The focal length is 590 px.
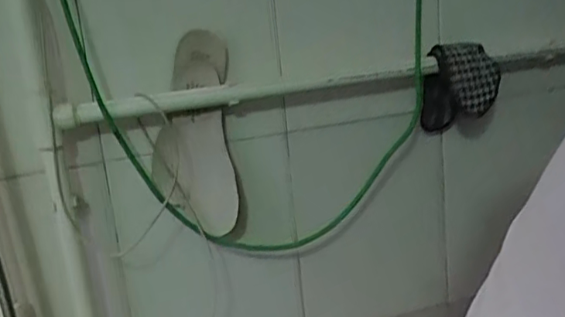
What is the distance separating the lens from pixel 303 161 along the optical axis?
2.791 ft

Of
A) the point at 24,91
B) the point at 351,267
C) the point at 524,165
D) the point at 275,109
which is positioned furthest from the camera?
the point at 524,165

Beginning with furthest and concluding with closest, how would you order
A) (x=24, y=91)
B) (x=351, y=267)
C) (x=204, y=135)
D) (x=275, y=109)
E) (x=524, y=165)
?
(x=524, y=165), (x=351, y=267), (x=275, y=109), (x=204, y=135), (x=24, y=91)

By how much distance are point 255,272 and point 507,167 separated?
479 mm

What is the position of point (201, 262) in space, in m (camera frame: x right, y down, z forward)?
(-0.110, 0.142, 0.803)

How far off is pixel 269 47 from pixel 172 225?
0.30 meters

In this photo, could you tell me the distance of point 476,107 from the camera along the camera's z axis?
809mm

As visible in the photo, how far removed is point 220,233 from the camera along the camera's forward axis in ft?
2.61

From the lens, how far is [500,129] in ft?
3.16

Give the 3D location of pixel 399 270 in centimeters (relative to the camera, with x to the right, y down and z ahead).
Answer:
(19.0, 18.2, 95.2)

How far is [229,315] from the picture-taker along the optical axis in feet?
2.83

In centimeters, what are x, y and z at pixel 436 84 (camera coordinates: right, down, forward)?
(21.9, -10.5, 83.9)

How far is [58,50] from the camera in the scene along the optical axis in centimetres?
53.4

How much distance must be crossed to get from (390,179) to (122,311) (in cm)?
42.7

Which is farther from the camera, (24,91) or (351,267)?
(351,267)

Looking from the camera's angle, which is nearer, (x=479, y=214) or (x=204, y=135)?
(x=204, y=135)

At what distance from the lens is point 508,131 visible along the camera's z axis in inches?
38.68

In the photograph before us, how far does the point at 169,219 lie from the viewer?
0.73m

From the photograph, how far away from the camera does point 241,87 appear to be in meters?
0.80

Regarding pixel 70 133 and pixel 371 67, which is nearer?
pixel 70 133

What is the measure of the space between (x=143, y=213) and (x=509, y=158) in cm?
62.3

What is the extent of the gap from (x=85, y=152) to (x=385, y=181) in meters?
0.42

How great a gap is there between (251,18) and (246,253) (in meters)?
0.32
